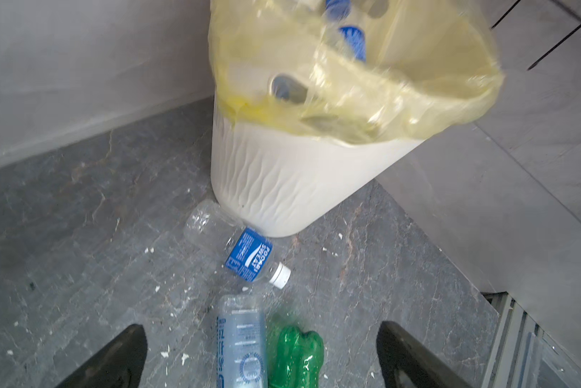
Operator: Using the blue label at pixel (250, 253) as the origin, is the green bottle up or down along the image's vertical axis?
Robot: down
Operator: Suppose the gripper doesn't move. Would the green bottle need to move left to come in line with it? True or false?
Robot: true
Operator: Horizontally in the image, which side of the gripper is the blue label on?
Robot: left
